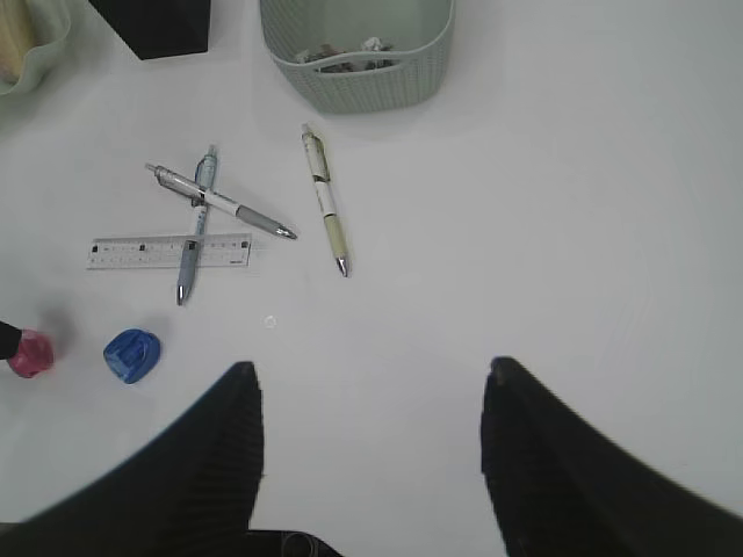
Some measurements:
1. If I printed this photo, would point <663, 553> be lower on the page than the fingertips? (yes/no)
Yes.
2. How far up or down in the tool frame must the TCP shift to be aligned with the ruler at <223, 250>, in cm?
The gripper's vertical error to the ruler at <223, 250>, expressed in its own frame, is 12.8 centimetres down.
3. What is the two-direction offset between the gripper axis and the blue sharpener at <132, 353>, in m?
Move 0.187 metres to the left and 0.193 metres down.
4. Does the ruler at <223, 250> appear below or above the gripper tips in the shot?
In the shot, the ruler at <223, 250> is above the gripper tips.
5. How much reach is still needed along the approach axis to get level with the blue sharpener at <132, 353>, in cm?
29.9 centimetres ahead.
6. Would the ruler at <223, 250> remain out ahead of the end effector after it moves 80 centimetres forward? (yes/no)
No
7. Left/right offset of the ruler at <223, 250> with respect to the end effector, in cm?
Should be 12.0 centimetres to the left.
